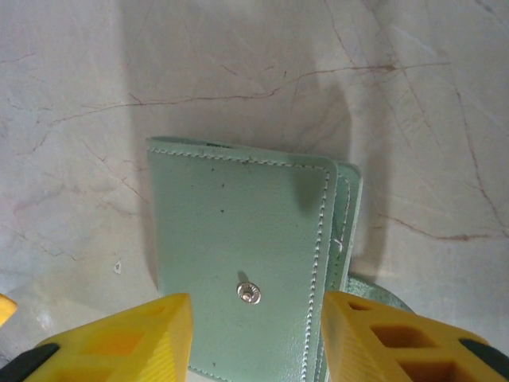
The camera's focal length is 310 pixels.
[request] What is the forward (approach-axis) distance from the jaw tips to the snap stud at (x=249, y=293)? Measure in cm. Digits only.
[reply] 1.9
